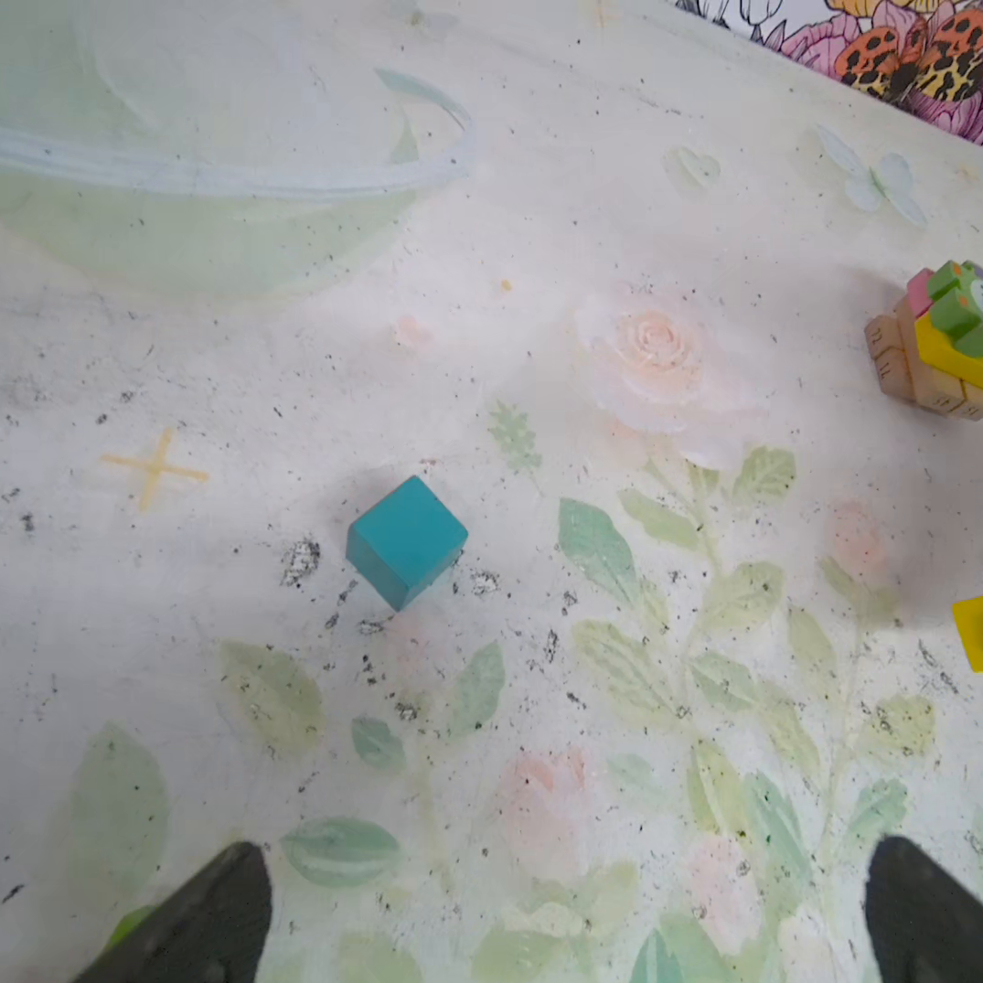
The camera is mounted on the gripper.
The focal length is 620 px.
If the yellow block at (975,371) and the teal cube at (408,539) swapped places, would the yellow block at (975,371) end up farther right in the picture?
No
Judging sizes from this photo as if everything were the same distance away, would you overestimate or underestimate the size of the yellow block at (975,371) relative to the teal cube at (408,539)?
Underestimate
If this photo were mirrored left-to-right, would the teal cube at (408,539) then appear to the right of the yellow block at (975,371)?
Yes
